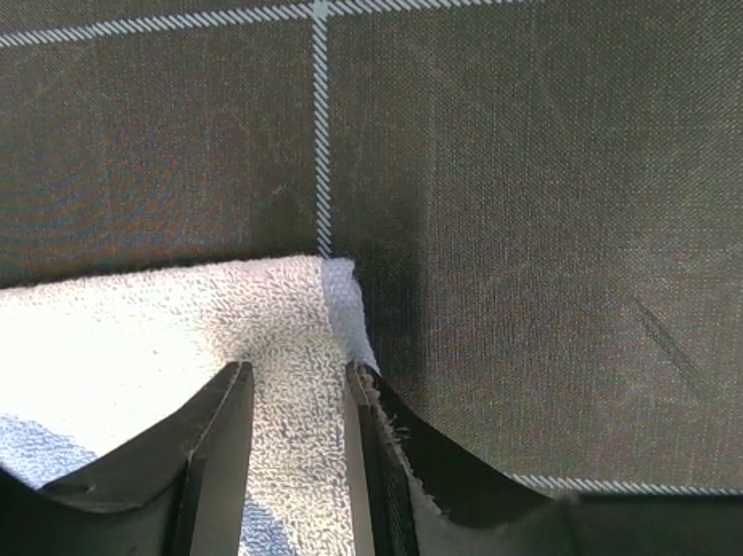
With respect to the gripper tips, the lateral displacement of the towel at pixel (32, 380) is 7.1 centimetres to the left.
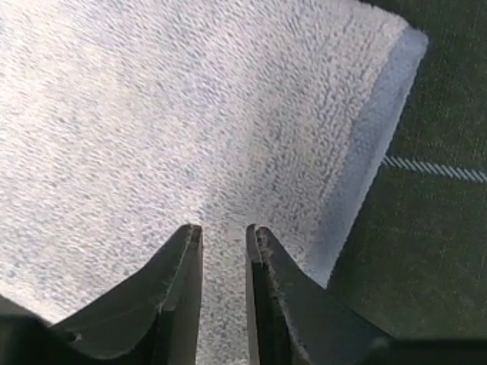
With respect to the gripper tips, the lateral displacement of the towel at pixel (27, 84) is 6.4 centimetres to the left.
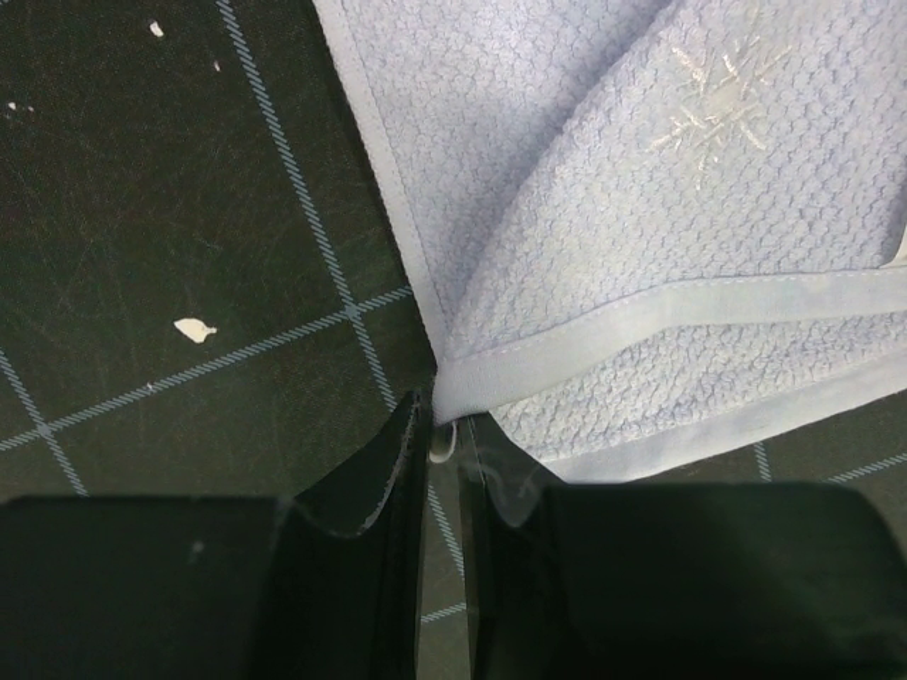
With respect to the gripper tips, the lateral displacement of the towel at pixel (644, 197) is 5.5 centimetres to the right.
